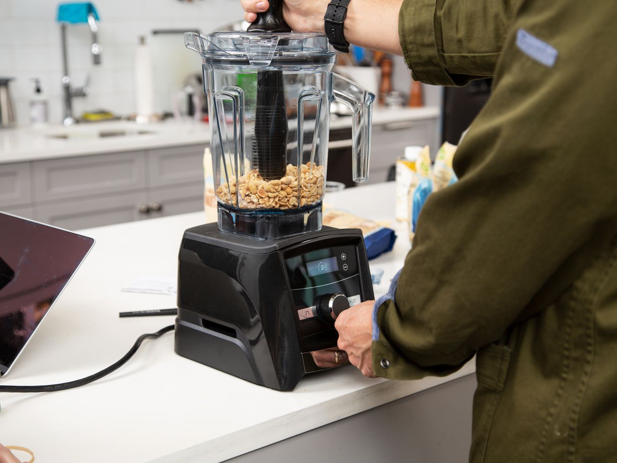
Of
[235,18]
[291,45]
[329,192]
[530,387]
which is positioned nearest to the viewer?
[530,387]

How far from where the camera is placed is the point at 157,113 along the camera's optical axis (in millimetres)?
3571

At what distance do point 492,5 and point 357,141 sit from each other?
0.28m

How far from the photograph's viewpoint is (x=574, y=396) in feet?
2.33

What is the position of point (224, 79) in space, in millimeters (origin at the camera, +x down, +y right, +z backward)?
(-229, -126, -1038)

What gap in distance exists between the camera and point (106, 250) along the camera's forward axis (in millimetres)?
1492

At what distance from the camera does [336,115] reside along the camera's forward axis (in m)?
3.58

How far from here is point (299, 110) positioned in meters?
1.04

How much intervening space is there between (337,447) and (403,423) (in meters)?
0.13

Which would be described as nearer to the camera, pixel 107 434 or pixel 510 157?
pixel 510 157

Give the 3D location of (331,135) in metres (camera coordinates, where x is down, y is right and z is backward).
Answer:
(-0.45, 0.11, -3.26)

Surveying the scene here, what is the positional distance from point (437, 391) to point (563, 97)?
596 millimetres

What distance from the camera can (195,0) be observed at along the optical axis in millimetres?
3635

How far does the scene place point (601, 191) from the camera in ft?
2.08

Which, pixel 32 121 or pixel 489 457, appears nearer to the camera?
pixel 489 457

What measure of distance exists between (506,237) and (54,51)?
3.04 metres

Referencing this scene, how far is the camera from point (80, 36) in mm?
3289

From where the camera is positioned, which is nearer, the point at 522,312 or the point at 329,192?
the point at 522,312

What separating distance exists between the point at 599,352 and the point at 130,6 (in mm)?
3212

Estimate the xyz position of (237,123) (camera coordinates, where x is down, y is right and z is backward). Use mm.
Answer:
(-165, -108, -1050)

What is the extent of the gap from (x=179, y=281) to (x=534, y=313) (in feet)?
1.70

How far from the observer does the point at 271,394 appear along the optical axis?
0.92 meters

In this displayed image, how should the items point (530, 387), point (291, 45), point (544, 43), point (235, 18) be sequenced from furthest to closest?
point (235, 18)
point (291, 45)
point (530, 387)
point (544, 43)
